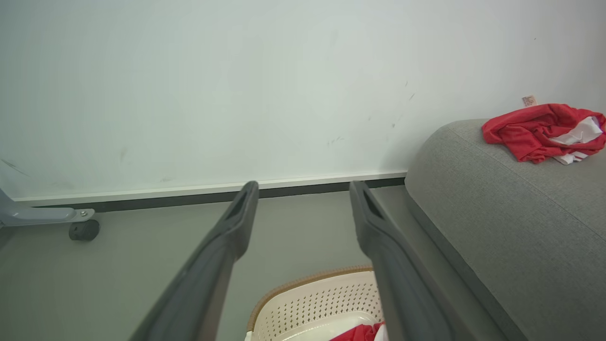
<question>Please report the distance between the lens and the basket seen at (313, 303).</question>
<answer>17.9 inches.</answer>
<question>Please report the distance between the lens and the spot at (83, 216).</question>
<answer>21.5 inches.</answer>
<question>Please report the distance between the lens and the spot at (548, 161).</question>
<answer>17.0 inches.</answer>
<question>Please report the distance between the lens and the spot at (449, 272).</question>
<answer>23.9 inches.</answer>
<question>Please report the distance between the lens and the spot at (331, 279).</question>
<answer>16.9 inches.</answer>
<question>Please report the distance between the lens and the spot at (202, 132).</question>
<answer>22.9 inches.</answer>
